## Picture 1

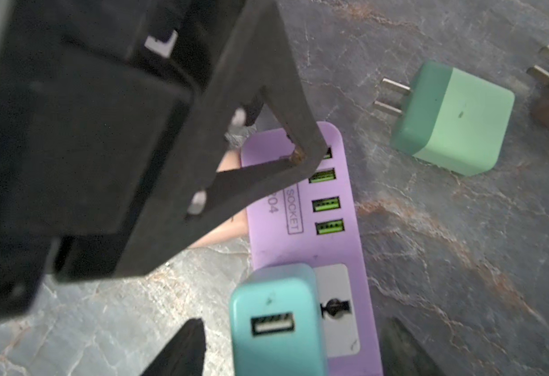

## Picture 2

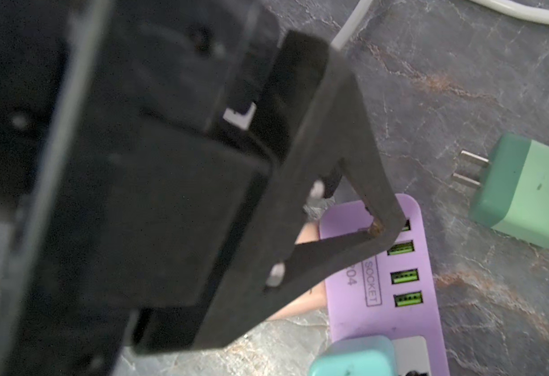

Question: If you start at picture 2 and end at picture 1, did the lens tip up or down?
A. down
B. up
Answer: A

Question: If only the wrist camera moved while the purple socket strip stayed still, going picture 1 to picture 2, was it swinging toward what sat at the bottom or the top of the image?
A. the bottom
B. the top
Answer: B

